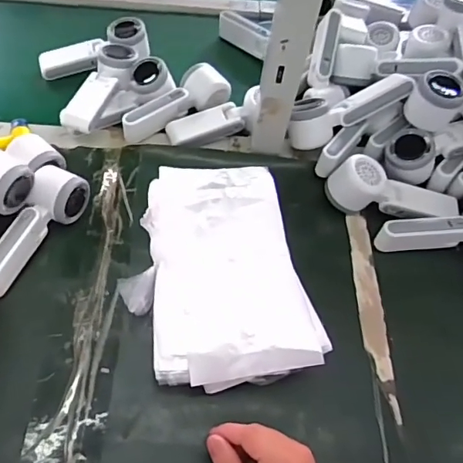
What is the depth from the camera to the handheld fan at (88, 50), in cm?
74.0
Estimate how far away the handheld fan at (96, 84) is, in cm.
67.6
